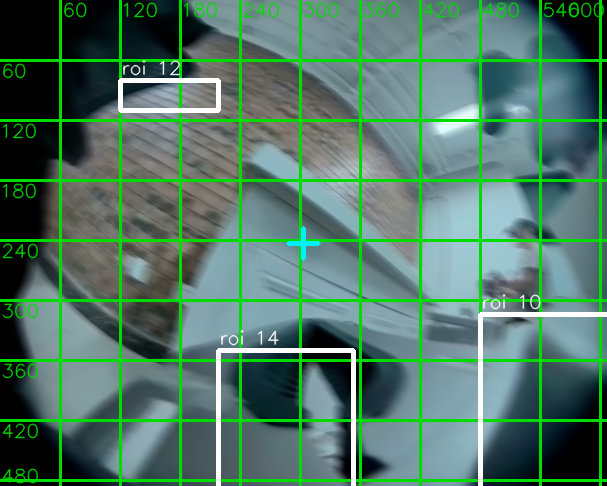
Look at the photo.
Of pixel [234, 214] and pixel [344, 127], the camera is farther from pixel [344, 127].
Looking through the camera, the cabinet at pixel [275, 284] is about 8.9 inches away.
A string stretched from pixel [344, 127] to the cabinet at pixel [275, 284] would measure 56.5 inches.
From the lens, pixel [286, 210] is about 9.6 inches away.
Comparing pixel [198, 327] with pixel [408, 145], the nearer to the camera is pixel [198, 327].
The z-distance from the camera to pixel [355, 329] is 3.3 inches.
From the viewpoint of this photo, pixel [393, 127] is 54.3 inches away.
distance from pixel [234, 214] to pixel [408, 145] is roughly 96.4 inches
